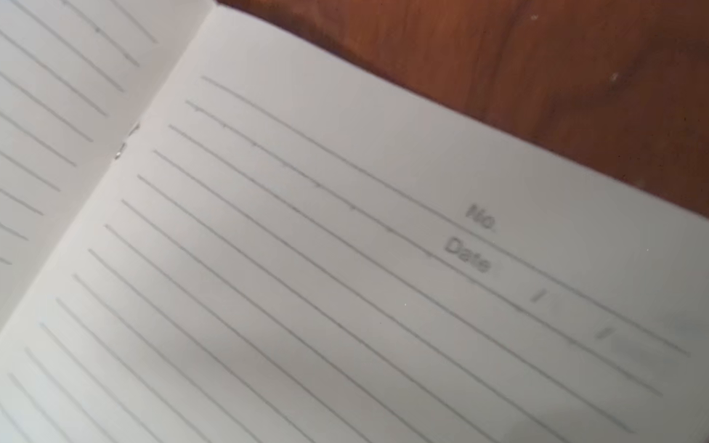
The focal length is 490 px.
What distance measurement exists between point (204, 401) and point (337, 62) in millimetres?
88

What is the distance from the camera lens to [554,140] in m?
0.114

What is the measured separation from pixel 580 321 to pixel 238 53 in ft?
0.326

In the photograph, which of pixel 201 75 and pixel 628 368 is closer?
pixel 628 368

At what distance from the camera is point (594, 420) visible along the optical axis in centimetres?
10.9

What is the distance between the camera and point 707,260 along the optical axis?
106mm

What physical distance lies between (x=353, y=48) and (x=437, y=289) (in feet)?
0.194

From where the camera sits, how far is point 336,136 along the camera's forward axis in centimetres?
12.6

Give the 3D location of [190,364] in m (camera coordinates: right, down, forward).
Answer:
(-0.044, 0.036, 0.123)

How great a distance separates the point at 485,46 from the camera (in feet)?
0.392

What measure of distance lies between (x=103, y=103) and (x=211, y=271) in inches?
2.11

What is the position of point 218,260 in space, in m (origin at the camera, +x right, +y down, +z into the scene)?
(-0.037, 0.010, 0.127)

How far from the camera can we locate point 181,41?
0.134 meters

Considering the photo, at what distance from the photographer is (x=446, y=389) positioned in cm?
11.7

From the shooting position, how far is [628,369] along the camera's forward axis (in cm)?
10.8

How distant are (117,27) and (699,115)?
12.6cm

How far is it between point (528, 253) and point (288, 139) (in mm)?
60

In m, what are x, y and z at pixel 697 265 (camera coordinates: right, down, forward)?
(0.058, 0.007, 0.106)

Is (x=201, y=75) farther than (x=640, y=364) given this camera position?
Yes

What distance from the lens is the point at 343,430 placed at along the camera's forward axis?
11.9 centimetres
